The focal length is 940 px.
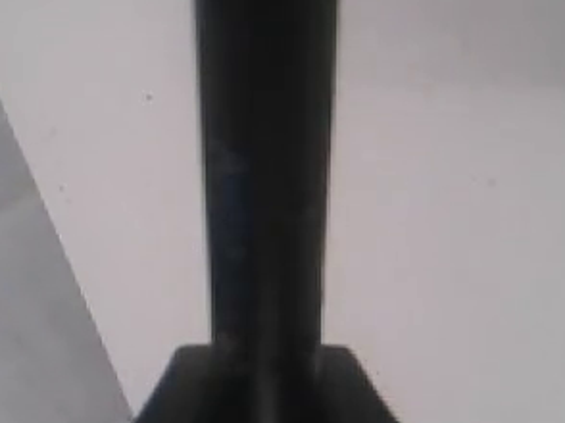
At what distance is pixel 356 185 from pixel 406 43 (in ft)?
0.129

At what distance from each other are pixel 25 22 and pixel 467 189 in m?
0.148

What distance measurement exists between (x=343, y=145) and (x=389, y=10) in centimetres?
3.6

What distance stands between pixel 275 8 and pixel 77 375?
0.355m

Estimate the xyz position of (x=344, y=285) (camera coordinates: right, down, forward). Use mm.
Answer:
(14, 17, 219)

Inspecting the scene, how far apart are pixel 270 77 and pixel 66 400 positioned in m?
0.353

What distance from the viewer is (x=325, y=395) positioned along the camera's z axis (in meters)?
0.102

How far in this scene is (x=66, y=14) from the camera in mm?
246

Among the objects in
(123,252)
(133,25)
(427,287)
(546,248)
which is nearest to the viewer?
(546,248)

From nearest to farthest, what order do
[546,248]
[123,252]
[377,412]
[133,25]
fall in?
[377,412] → [546,248] → [133,25] → [123,252]

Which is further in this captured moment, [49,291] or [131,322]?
[49,291]

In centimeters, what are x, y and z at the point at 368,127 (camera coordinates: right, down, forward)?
(1.7, -1.7, 18.7)

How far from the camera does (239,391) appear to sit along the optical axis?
3.90 inches

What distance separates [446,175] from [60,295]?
25.5 centimetres

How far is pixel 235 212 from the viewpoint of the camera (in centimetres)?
8.9

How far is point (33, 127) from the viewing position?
0.970 feet

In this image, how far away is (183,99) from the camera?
226 mm

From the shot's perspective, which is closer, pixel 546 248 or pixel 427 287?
pixel 546 248

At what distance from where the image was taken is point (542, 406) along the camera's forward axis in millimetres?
192

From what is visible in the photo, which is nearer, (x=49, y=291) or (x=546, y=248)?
(x=546, y=248)

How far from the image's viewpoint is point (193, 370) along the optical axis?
0.108 m

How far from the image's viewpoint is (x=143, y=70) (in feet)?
0.764

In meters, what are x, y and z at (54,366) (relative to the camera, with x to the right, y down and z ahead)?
(-0.097, 0.065, 0.402)
